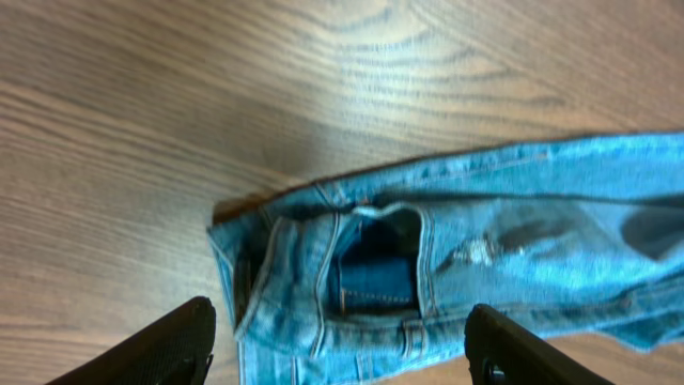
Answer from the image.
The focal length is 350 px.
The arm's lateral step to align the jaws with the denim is 6.0 inches to the right.
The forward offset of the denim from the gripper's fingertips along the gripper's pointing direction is 6.7 inches.
